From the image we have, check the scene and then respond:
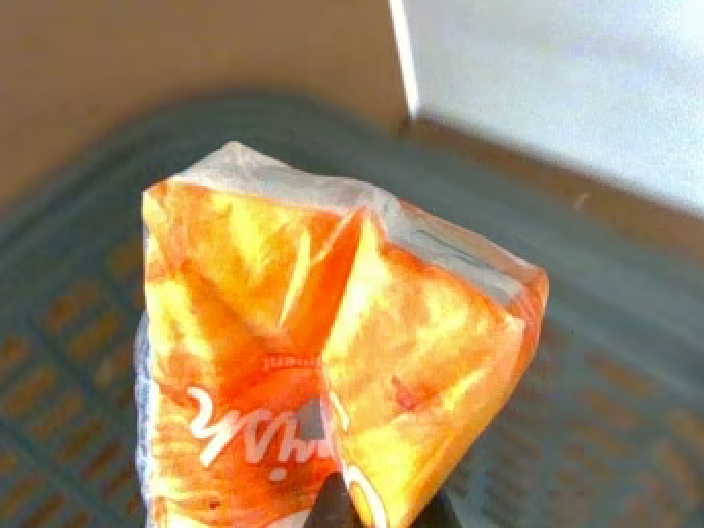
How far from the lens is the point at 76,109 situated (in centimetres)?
45.1

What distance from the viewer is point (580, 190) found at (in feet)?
2.021

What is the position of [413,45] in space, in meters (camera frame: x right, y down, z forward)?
(0.063, -0.223, 0.677)

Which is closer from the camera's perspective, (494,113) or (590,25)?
(590,25)

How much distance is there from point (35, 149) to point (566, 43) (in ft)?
1.381

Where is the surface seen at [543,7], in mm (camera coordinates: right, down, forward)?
(161, -216, 549)

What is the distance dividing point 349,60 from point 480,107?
140 millimetres

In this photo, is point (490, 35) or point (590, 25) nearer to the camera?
point (590, 25)

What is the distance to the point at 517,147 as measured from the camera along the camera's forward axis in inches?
26.31

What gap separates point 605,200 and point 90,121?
437mm

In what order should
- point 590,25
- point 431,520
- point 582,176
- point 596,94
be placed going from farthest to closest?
point 582,176 > point 596,94 > point 590,25 > point 431,520

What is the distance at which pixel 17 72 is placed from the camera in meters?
0.415

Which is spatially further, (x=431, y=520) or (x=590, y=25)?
(x=590, y=25)

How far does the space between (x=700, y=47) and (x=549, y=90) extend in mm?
143

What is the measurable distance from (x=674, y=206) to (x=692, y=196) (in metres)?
0.018

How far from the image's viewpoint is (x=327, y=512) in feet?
0.264

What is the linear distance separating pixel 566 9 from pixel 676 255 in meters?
0.227

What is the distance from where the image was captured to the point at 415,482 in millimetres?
78

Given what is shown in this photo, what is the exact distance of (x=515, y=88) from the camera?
0.627 meters

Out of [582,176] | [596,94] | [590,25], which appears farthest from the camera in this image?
[582,176]

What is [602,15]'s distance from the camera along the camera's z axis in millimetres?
519

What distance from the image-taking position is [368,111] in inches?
27.19

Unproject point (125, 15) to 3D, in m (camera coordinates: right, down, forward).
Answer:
(-0.152, -0.167, 0.455)
